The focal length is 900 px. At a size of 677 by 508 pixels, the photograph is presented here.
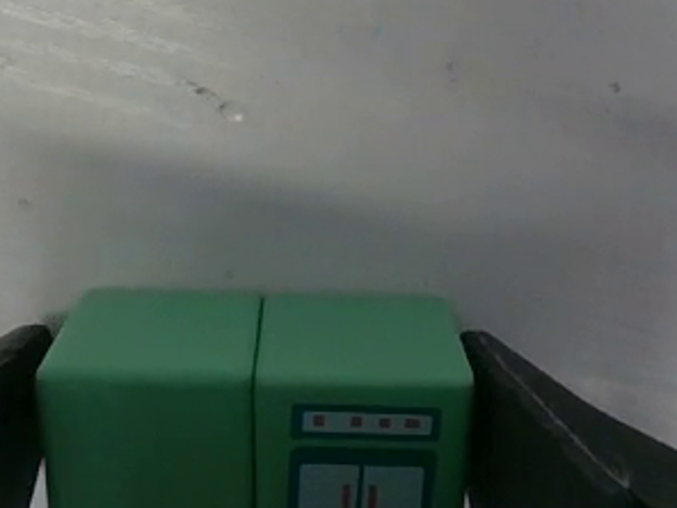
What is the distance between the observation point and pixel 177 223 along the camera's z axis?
14.3cm

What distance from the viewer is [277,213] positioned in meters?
0.143

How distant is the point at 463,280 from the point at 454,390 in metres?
0.031

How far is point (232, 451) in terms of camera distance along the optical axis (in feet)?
0.403

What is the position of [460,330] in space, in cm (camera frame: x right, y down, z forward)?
(2.0, 1.3, 15.1)

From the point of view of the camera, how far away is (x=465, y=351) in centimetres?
14.3

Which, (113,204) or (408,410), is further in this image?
(113,204)

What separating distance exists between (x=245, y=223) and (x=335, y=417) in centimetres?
3.8

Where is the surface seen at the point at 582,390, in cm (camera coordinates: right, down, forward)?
(4.1, 2.3, 15.6)

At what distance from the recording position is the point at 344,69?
135 millimetres

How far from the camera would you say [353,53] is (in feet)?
0.442

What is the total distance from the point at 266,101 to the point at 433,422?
0.054 metres

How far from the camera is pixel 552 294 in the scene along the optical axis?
150mm

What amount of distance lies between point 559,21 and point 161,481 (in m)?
0.088

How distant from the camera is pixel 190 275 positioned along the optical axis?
146mm

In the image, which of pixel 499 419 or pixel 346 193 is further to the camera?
pixel 346 193

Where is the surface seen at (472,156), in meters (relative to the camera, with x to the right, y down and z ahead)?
(0.021, -0.015, 0.141)

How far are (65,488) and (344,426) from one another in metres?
0.040

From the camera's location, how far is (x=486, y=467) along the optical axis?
132mm

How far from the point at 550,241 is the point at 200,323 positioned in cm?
5.7
